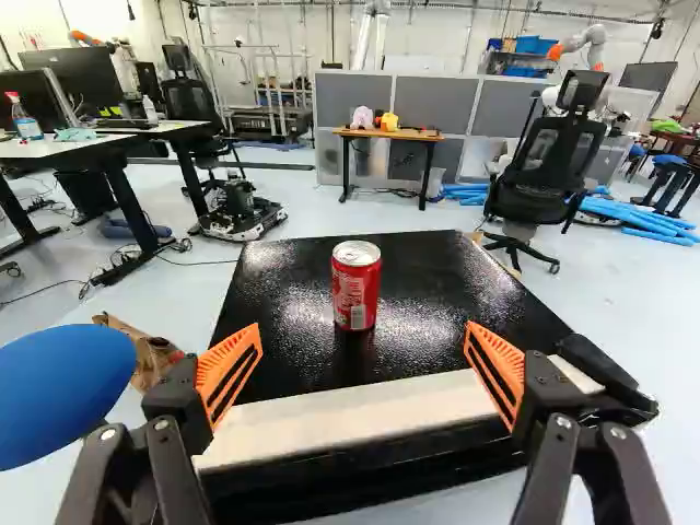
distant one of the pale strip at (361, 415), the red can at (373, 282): The red can.
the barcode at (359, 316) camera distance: 320 mm.
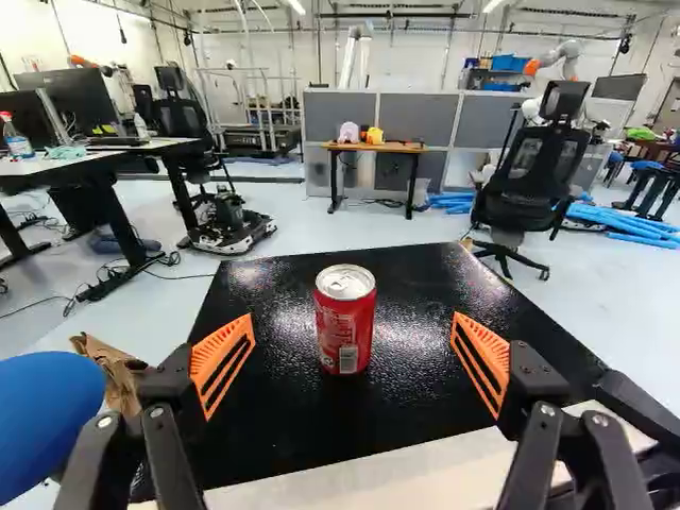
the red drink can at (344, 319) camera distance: 220 mm.
